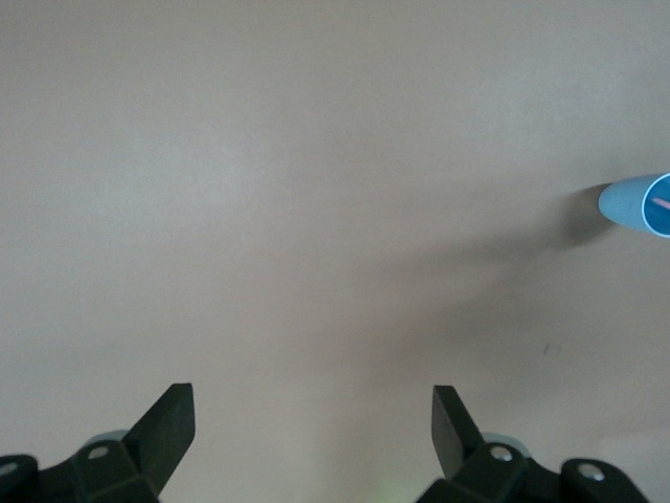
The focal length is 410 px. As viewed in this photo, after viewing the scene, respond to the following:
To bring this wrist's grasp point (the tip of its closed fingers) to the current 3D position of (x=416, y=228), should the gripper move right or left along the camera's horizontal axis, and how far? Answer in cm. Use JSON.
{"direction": "right", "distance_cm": 12.5}

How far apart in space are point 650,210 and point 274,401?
23.54 inches

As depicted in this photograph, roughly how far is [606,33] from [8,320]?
96.7cm

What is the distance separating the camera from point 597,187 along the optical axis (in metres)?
0.585

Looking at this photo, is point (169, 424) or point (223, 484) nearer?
point (169, 424)

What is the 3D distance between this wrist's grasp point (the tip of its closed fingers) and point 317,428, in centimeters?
53.4

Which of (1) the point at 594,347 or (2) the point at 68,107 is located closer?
(2) the point at 68,107

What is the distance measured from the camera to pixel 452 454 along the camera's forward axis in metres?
0.124

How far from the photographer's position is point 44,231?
59.8cm

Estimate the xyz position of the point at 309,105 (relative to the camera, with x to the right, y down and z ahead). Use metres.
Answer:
(-0.040, -0.211, 0.566)

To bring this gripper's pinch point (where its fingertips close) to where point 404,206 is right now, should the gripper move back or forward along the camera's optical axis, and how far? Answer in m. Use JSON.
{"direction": "forward", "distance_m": 0.427}

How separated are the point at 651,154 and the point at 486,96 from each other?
0.255 m

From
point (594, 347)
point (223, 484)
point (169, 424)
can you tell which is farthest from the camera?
point (223, 484)

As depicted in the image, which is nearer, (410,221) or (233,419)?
(410,221)

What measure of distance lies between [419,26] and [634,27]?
0.962ft

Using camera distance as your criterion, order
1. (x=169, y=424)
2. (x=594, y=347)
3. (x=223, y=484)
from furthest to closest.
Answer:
(x=223, y=484) → (x=594, y=347) → (x=169, y=424)

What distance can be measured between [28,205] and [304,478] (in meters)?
0.600

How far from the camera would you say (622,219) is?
53.8cm

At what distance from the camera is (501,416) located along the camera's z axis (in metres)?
0.649

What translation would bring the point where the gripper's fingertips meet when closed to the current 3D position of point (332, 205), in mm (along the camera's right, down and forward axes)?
(2, -135, 426)

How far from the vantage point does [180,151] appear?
57.7 centimetres

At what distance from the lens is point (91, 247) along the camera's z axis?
60.2 centimetres

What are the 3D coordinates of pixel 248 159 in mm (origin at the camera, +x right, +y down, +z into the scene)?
(-128, -137, 579)

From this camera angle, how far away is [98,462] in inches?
3.96

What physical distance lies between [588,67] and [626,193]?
18.5cm

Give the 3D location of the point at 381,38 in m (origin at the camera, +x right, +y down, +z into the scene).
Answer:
(0.059, -0.297, 0.551)

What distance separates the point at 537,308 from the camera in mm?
618
